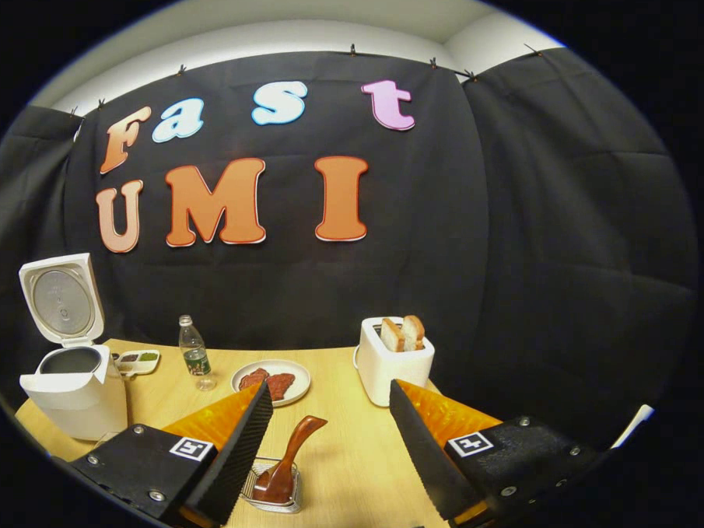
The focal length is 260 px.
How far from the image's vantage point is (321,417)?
42.4 cm

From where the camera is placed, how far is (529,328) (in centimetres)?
63.6

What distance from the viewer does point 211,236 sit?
0.703m

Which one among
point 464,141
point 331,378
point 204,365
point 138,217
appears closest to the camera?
point 204,365

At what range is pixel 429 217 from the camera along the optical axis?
31.84 inches

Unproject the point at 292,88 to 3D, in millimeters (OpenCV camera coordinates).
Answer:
(-188, -714, 658)

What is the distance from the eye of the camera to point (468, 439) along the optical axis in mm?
65

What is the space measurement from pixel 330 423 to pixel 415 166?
0.861 meters

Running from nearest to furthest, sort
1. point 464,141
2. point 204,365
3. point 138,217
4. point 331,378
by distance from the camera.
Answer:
point 204,365 → point 331,378 → point 138,217 → point 464,141

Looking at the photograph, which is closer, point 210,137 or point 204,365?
point 204,365

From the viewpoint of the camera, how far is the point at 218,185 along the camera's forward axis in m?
0.678

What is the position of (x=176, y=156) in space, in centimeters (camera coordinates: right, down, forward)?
(-58.8, -43.5, 63.0)

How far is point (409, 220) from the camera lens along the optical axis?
0.801 m

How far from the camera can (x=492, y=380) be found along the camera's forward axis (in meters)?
0.726

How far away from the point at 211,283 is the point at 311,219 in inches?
16.07

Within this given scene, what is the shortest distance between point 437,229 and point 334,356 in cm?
57.6

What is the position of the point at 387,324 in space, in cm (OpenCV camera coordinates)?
(7.5, 14.1, 49.9)

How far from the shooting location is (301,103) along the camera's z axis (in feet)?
2.218

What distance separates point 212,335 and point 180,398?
366 millimetres

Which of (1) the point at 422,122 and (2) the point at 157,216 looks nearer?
(2) the point at 157,216

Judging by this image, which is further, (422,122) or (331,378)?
(422,122)

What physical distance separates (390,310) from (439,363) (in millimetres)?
346

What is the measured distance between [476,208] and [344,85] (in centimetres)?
69.6
